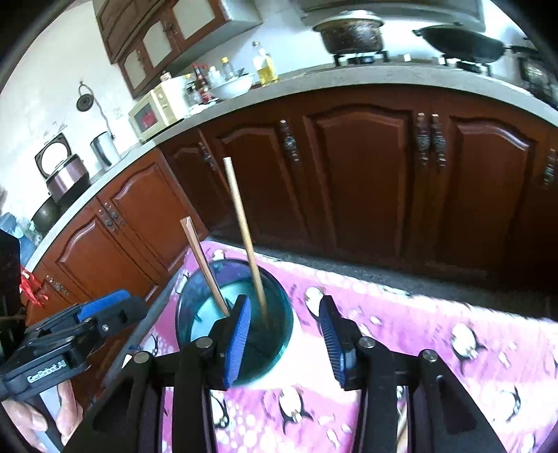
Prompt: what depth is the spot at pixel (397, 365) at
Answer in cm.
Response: 6.8

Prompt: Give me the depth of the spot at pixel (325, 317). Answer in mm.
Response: 105

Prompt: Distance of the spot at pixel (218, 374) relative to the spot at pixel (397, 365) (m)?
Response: 0.070

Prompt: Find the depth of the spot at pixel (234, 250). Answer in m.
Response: 0.362

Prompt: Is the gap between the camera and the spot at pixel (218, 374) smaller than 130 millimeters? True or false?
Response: True

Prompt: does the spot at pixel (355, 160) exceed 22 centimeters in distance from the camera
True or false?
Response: True

